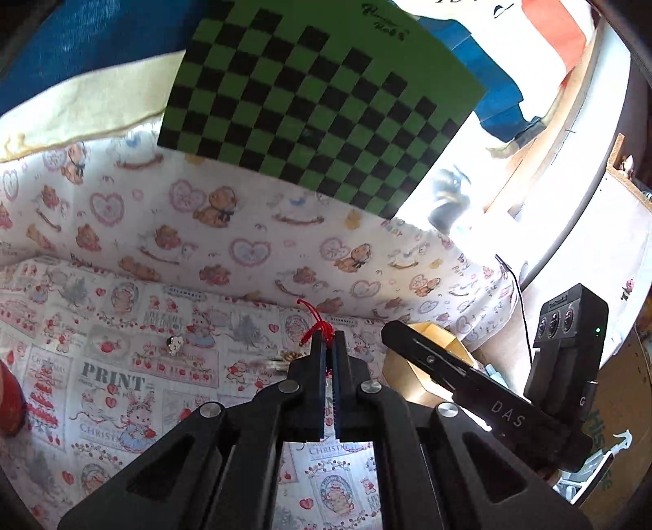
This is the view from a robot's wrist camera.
Prompt: How far away from the viewer does the point at (393, 132) sit?
A. 29.4 centimetres
B. 13.2 centimetres
C. 43.8 centimetres
D. 19.7 centimetres
Response: B

Prompt: How far back from the lens is the point at (444, 173)?
A. 38.1 centimetres
B. 22.7 centimetres
C. 64.1 centimetres
Response: B

Prompt: How far do you reckon the point at (212, 255) is from the point at (231, 334)?
A. 15.4 centimetres
B. 4.9 centimetres
C. 10.5 centimetres
D. 7.2 centimetres
Response: D

Prompt: Camera-to-point at (482, 309) range?
A. 17.2 centimetres
B. 36.4 centimetres
Response: B

